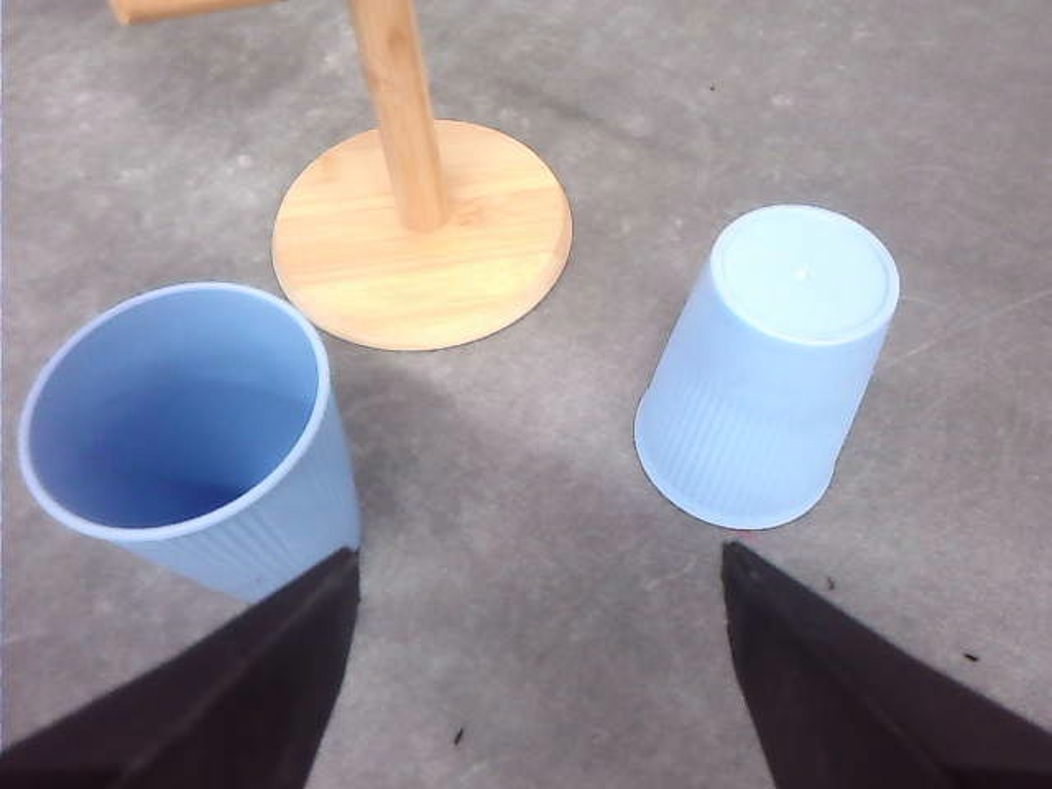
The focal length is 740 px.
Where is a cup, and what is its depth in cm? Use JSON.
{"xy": [181, 431], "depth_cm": 26.3}
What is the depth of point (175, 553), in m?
0.196
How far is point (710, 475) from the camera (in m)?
0.278
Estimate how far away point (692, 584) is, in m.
0.287
